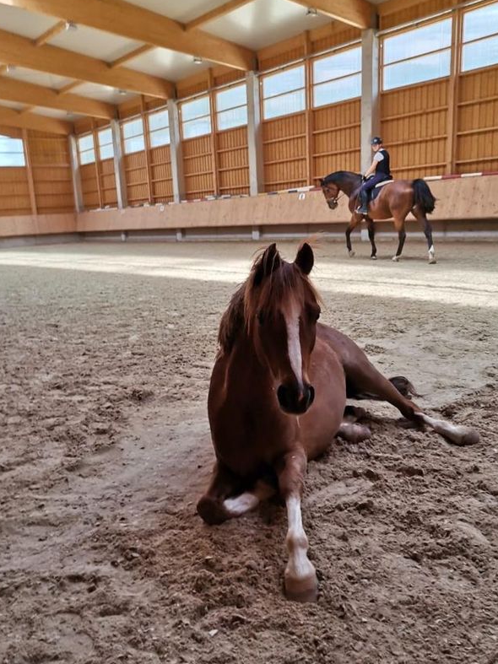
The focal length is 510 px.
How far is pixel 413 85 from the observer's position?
1658 centimetres

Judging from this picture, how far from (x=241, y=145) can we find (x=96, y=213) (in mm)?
12658

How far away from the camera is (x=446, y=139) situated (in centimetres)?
1624

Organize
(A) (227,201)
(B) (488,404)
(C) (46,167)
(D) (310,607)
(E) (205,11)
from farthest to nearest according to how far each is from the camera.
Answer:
(C) (46,167) > (A) (227,201) > (E) (205,11) > (B) (488,404) > (D) (310,607)

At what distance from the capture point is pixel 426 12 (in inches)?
621

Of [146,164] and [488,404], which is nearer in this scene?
[488,404]

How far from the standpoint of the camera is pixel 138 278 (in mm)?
10999

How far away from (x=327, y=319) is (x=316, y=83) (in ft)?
54.0

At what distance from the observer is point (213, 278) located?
33.2ft

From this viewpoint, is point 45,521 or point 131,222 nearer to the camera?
point 45,521

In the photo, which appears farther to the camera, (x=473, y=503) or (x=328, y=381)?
(x=328, y=381)

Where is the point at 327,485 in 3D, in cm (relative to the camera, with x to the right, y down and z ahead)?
(36, 70, 228)

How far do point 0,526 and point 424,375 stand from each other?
116 inches

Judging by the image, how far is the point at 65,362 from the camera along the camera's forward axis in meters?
4.70

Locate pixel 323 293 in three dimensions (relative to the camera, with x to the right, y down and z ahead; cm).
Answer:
(115, -59, 775)

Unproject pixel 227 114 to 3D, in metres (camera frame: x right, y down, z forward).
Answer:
(-0.94, -9.76, 23.33)

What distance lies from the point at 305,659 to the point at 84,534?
3.58 feet

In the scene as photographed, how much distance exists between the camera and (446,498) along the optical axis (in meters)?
2.14

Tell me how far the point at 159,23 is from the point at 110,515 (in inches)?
764

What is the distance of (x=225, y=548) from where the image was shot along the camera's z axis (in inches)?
73.9

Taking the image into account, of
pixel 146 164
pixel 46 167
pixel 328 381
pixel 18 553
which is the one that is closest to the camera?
pixel 18 553

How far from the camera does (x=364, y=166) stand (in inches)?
708

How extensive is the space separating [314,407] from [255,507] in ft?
1.82
